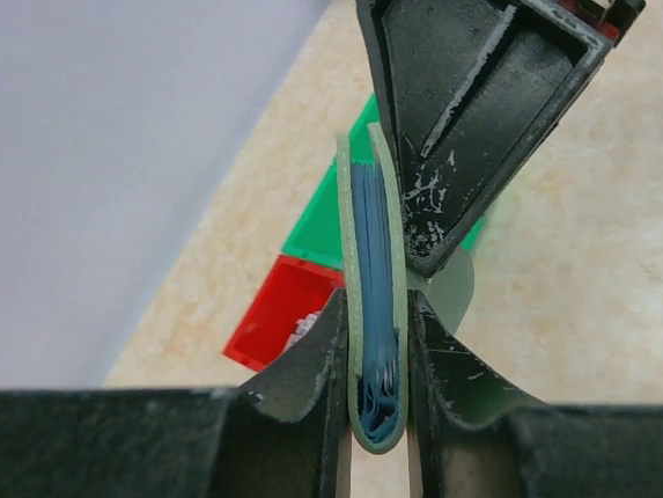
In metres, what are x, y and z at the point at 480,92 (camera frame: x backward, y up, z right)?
(-0.128, 0.041, 0.039)

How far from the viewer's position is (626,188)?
0.472 m

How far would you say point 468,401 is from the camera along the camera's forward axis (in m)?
0.075

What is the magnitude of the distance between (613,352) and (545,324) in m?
0.062

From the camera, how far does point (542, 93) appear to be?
0.121 metres

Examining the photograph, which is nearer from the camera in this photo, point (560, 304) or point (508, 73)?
point (508, 73)

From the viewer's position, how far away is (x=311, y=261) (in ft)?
1.702

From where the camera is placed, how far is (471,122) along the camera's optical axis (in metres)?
0.131

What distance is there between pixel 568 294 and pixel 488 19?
38.8 cm

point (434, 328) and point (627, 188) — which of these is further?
point (627, 188)

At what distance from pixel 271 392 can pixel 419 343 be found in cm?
3.9

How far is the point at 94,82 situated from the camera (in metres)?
0.648

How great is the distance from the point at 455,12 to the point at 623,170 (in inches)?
17.58

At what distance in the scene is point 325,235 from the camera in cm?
58.0

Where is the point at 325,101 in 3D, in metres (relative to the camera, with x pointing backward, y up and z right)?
(-0.783, 0.231, -0.007)

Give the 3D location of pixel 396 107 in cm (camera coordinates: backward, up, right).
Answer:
(-14.0, 4.0, 1.9)

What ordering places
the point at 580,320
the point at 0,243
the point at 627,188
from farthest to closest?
the point at 0,243
the point at 627,188
the point at 580,320

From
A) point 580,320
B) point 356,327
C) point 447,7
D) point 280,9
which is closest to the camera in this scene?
point 356,327

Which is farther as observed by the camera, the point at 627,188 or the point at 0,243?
the point at 0,243

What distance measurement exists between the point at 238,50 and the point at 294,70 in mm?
104

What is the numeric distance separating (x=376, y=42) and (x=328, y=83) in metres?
0.701

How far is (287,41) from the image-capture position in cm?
88.6

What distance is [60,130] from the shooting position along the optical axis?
62.8 cm
